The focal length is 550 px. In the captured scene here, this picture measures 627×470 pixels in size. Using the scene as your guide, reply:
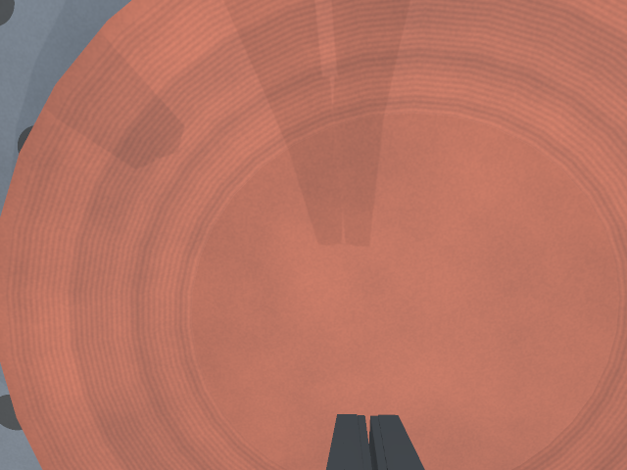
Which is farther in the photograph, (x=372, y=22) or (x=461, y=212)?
(x=461, y=212)

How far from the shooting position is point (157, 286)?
0.460ft

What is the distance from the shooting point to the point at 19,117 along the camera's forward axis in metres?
0.136

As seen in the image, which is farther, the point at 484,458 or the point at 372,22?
the point at 484,458

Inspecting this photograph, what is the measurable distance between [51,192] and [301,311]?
0.066 metres

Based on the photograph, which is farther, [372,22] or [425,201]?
[425,201]

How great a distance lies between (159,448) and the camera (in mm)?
151

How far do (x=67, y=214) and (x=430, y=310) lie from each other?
92 millimetres

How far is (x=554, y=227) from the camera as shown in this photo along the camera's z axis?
0.446 feet

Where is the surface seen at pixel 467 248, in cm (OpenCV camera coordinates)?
(3.9, 0.3, 13.8)

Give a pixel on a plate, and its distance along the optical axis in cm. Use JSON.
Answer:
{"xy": [325, 237], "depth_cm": 13.8}

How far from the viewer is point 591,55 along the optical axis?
0.377 ft

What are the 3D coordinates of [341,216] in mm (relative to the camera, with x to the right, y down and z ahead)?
(7, -4, 137)

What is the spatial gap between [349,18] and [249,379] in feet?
0.315

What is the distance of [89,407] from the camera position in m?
0.142

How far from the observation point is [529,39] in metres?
0.115

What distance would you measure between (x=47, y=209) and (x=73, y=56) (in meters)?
0.038

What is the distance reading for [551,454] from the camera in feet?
0.508
